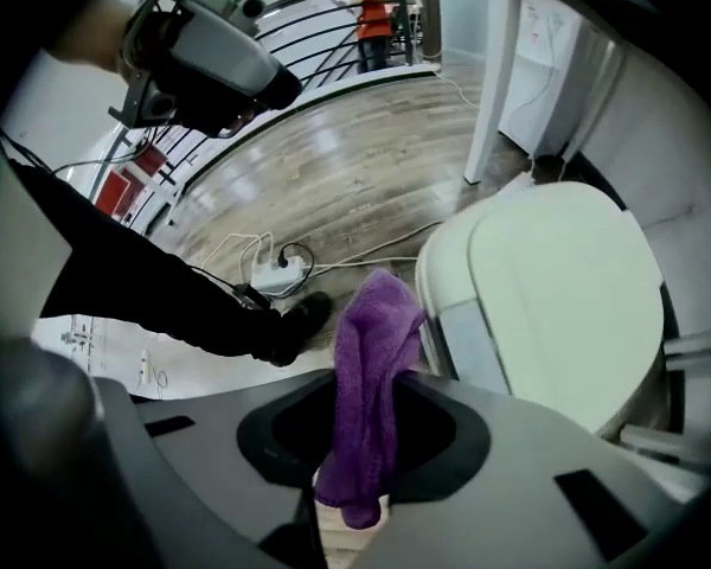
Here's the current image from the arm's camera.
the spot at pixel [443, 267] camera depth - 0.108 m
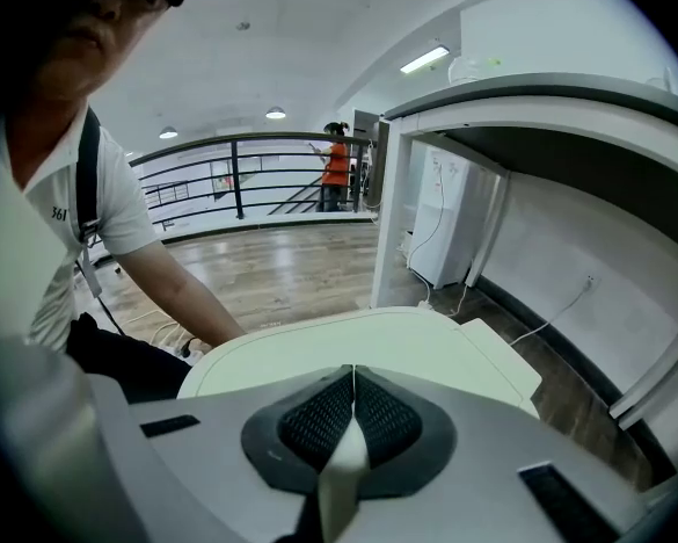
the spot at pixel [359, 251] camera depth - 1.374 m
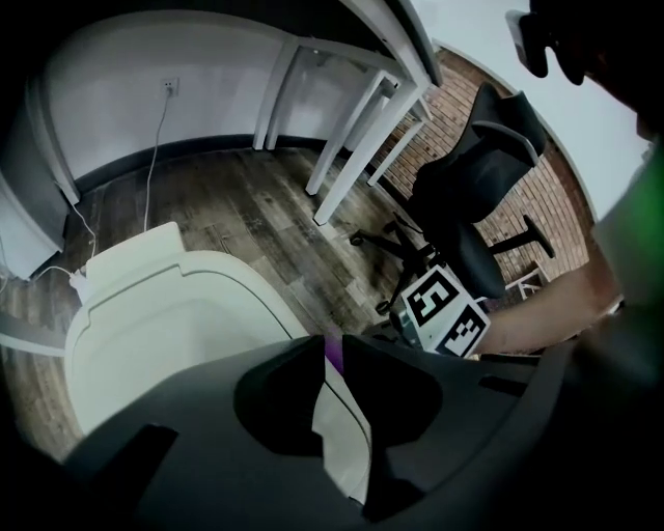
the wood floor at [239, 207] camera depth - 0.599 m
